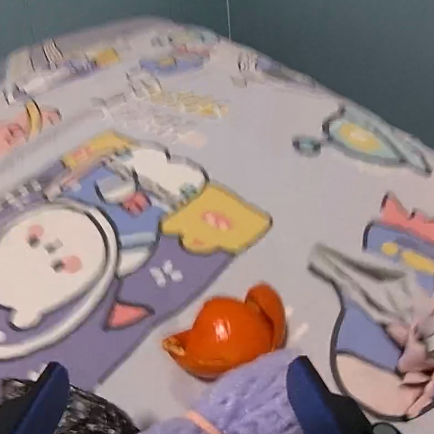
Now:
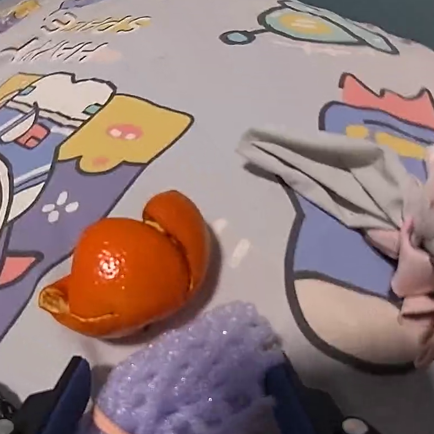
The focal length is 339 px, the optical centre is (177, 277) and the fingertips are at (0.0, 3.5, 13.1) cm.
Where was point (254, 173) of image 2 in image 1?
[315, 274]
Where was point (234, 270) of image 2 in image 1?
[296, 342]
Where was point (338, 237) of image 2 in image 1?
[368, 328]
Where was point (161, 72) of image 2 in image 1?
[245, 169]
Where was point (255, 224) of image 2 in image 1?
[313, 313]
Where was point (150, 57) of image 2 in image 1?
[235, 150]
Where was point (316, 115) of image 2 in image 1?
[362, 231]
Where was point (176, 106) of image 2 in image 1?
[259, 207]
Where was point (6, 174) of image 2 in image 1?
[112, 232]
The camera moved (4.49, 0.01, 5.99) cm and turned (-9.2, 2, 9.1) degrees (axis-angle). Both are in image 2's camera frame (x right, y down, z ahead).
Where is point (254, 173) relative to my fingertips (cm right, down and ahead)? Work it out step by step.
Match in image 1: (315, 274)
Lens distortion: too large to triangulate
Estimated depth ≈ 16.1 cm
Right of the camera ≈ 3.9 cm
Down from the camera ≈ -5.2 cm
Offset = (right, down, depth) - fingertips = (3.9, -5.2, 16.1) - (0.0, 3.5, 13.1) = (3.9, -8.7, 3.0) cm
Between the fingers? no
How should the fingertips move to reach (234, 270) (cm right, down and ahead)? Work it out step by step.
Match in image 1: (296, 342)
Lens distortion: too large to triangulate
Estimated depth ≈ 13.8 cm
Right of the camera = (x - centre x) · depth / focal length = (234 - 177) · 13.8 / 339 = 2.3 cm
Down from the camera = (y - centre y) · depth / focal length = (270 - 277) · 13.8 / 339 = -0.3 cm
Offset = (right, down, depth) - fingertips = (2.3, -0.3, 13.8) - (0.0, 3.5, 13.1) = (2.3, -3.8, 0.7) cm
Between the fingers? no
